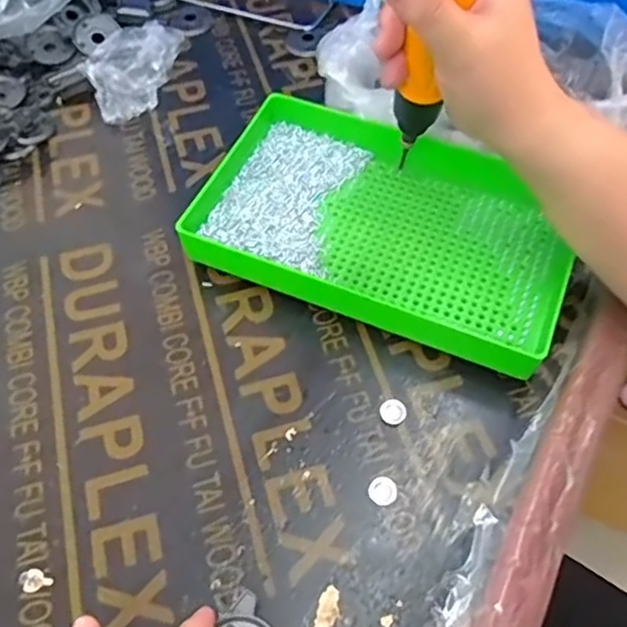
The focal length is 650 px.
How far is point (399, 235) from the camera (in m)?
0.431
